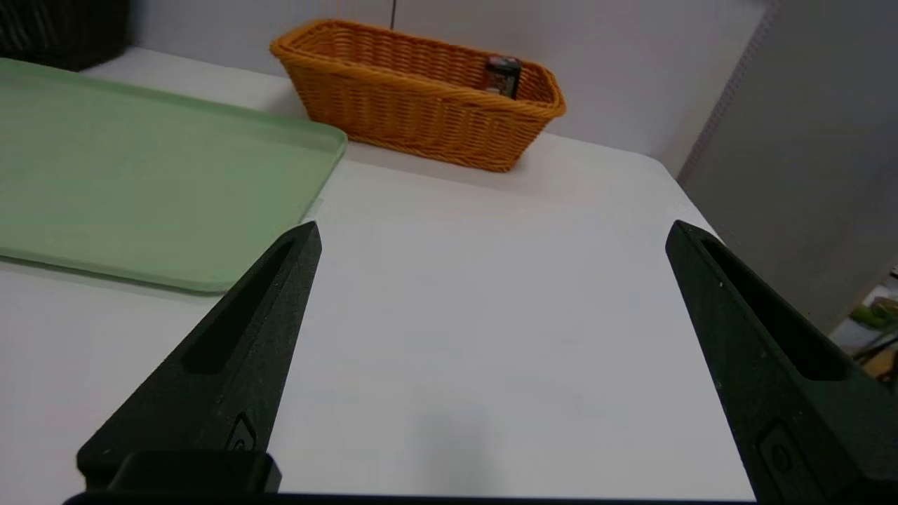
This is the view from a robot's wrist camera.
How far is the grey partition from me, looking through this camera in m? Looks like 0.679 m.
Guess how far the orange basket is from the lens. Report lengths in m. Roughly 0.440 m from the viewpoint.
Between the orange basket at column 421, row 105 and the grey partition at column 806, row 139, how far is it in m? ~0.612 m
